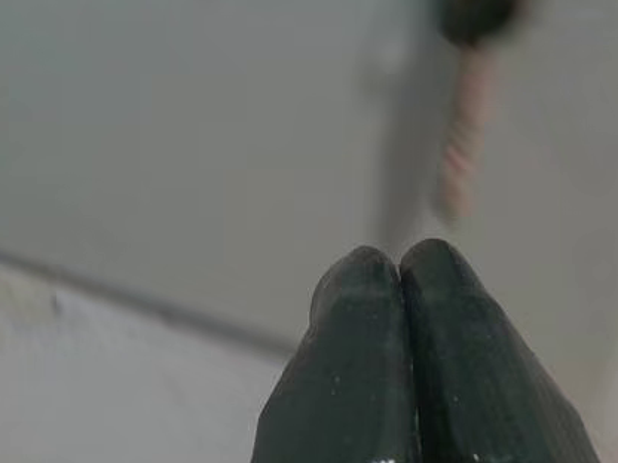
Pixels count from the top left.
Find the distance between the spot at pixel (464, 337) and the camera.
0.066 m
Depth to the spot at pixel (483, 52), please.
0.147 m
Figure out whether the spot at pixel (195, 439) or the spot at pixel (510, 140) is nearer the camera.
The spot at pixel (510, 140)
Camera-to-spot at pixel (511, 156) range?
0.153 m
